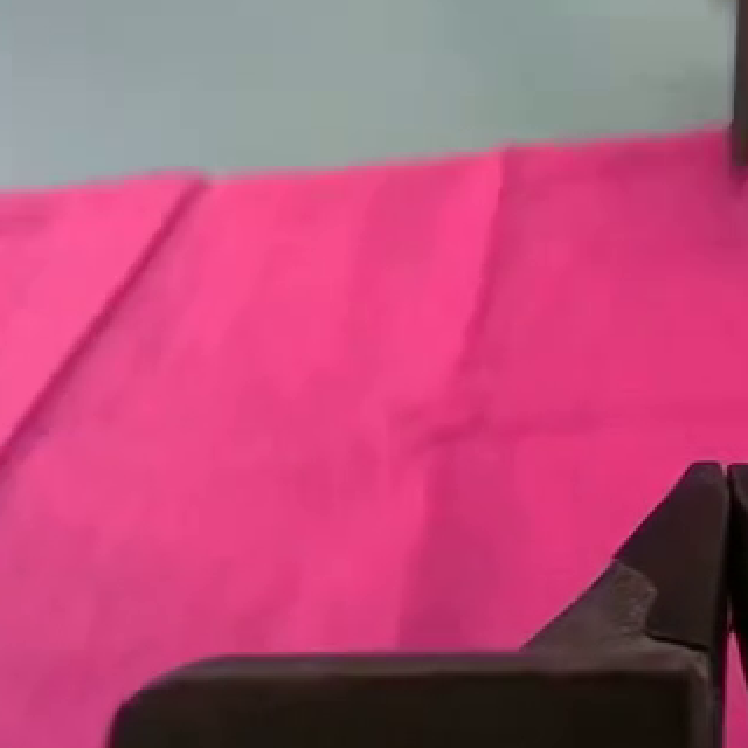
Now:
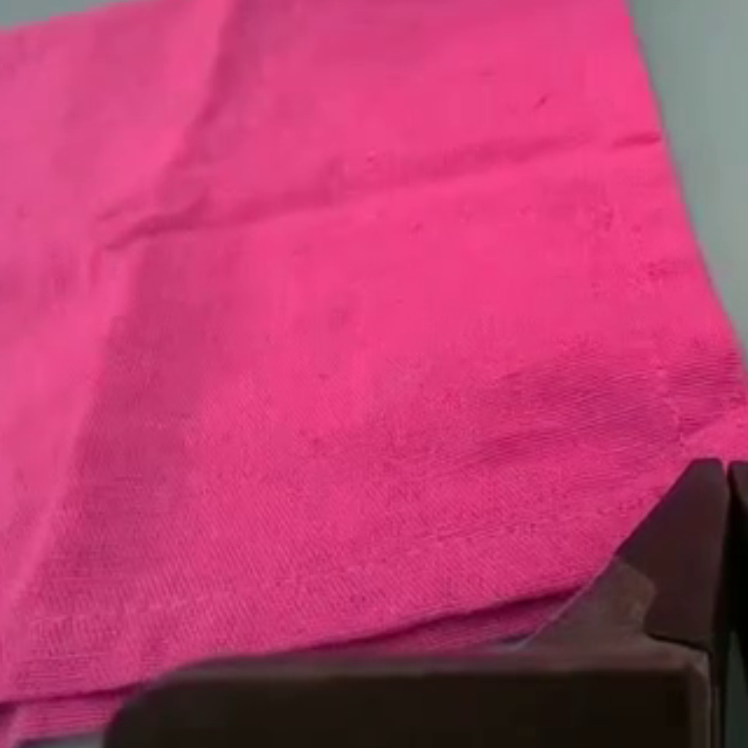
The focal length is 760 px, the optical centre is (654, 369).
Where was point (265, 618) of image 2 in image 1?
out of view
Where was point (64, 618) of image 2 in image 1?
out of view
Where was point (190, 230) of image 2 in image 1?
[444, 471]
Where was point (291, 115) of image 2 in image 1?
[530, 362]
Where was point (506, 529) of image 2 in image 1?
out of view
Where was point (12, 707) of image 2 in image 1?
out of view
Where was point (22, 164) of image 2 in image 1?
[297, 371]
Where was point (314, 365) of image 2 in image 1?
hidden
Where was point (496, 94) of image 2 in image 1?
[715, 373]
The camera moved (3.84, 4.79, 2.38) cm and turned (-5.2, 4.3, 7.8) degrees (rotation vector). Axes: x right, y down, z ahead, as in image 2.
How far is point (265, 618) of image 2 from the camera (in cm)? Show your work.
Same point in image 1: out of view, so can't triangulate
Estimated depth ≈ 11.7 cm
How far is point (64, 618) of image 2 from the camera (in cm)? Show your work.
Same point in image 1: out of view, so can't triangulate
Estimated depth ≈ 11.9 cm
